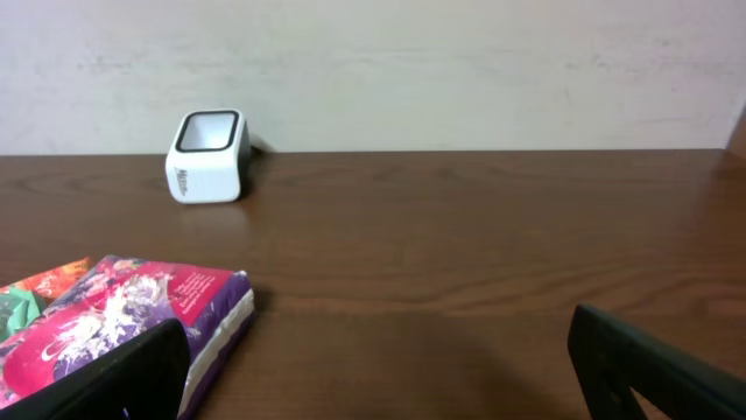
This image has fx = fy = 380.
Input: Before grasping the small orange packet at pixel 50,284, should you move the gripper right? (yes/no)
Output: No
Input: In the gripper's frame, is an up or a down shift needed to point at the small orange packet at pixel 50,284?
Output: Down
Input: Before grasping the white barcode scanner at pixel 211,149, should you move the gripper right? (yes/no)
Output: No
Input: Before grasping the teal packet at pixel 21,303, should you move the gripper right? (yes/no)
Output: No
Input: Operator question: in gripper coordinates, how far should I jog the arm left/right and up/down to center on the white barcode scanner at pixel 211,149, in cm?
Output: 19.8 centimeters to the left, 5.6 centimeters down
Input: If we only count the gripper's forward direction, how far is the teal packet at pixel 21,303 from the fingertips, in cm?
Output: 13.7 centimeters
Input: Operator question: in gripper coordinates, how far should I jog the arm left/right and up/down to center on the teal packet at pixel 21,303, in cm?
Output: 24.4 centimeters to the left, 9.8 centimeters down
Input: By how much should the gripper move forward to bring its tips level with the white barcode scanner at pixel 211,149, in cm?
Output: 38.0 centimeters
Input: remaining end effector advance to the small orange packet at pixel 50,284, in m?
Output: 0.183 meters
